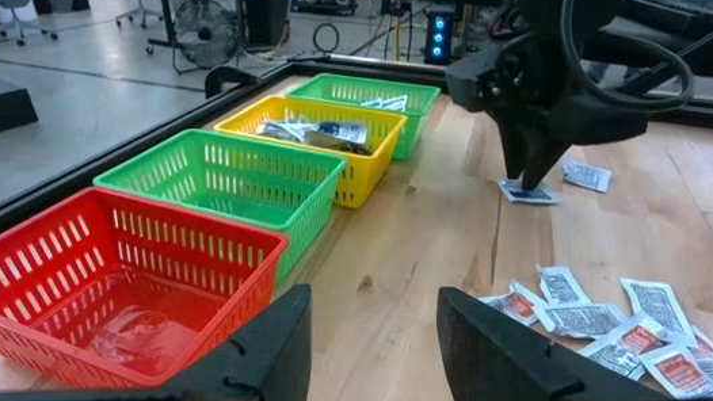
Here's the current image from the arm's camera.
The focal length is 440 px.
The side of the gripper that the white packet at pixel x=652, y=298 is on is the right.
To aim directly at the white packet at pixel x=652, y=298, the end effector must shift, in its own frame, down.
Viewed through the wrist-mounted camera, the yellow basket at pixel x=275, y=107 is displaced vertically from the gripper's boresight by 0.5 in up.
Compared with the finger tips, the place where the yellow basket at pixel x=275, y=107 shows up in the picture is higher.
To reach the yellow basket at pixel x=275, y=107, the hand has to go left.
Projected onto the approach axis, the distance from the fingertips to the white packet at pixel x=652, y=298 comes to 7.2 in.
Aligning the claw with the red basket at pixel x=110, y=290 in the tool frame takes 6.8 in left and 3.6 in down.
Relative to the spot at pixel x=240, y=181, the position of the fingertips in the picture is lower.
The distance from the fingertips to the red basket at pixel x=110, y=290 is 10.4 in.
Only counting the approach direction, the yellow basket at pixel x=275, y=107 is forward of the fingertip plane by 17.1 in.
